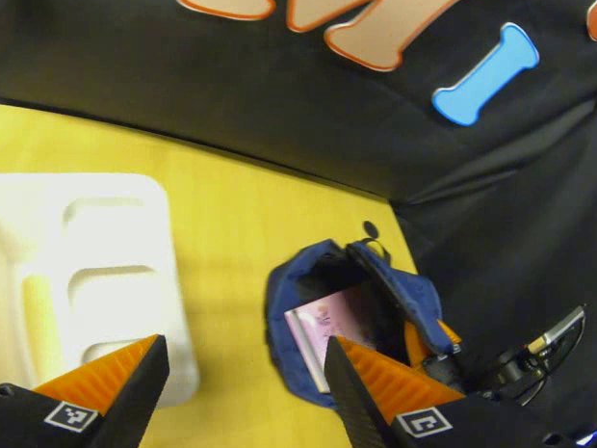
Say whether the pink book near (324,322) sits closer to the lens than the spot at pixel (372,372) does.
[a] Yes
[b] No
[b]
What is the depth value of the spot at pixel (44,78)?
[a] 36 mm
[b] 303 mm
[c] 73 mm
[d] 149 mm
[b]
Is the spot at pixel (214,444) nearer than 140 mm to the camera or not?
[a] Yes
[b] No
[b]
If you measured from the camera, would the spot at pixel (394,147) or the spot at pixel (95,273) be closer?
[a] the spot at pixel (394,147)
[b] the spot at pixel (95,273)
[b]
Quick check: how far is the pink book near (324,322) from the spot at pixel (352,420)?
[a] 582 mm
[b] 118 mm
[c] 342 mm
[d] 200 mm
[c]
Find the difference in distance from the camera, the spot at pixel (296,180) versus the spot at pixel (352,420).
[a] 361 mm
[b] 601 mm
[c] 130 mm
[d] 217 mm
[b]
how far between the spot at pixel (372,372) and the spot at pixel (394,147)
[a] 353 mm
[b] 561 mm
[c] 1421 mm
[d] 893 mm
[b]
